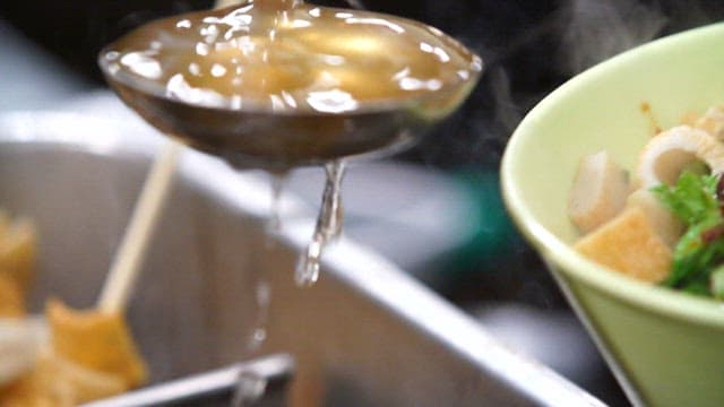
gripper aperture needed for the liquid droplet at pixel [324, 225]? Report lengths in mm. To grasp the liquid droplet at pixel [324, 225], the gripper must open about 6 mm.
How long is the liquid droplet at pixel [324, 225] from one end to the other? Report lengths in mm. The span of the liquid droplet at pixel [324, 225] along its longest direction is 30 mm.
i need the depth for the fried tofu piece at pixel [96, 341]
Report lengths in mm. The fried tofu piece at pixel [96, 341] is at a depth of 595 mm.
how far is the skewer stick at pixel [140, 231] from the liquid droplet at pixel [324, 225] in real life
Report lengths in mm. The liquid droplet at pixel [324, 225] and the skewer stick at pixel [140, 231] sit about 171 mm from each other.
